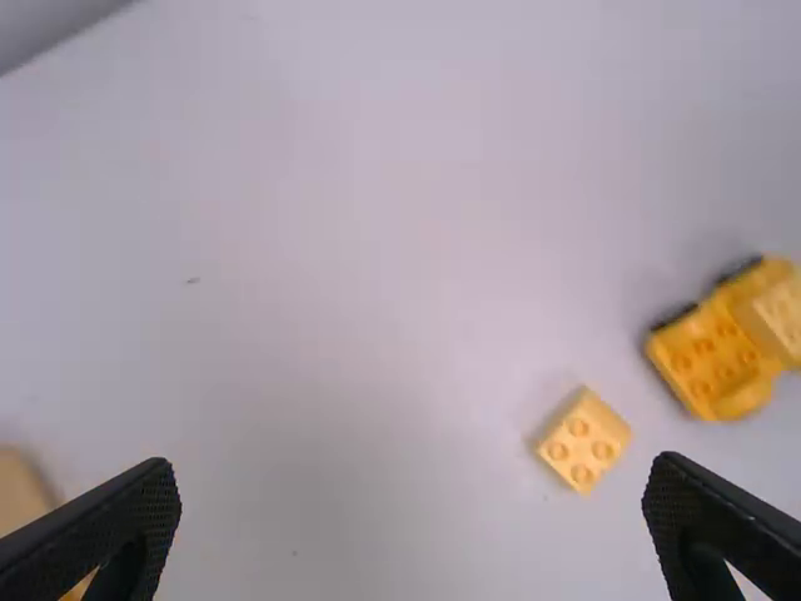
Counting only the direction the gripper points, the loose block is ahead of the jaw tips by 12.2 centimetres.
The distance separating the studded car from the fingertips is 22.6 centimetres.
The sideways correction needed to align the end effector with the loose block is 8.6 centimetres to the right.
